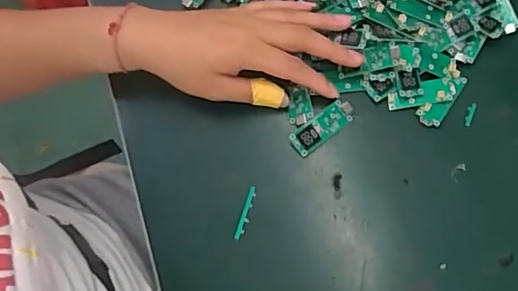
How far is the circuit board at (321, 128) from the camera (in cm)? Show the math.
Edges: (294, 148), (350, 104)
Physical span ≈ 5.3 cm
Apparent span = √((350 - 294)² + (148 - 104)²) = 71 px
Focal length ≈ 510 px
Distance = focal length × physical span / apparent span = 510 × 5.3 / 71 = 38.1 cm
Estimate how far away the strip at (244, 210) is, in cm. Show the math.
Edges: (254, 186), (237, 240)
Physical span ≈ 4.0 cm
Apparent span = √((254 - 237)² + (240 - 186)²) = 57 px
Distance = focal length × physical span / apparent span = 510 × 4.0 / 57 = 35.8 cm
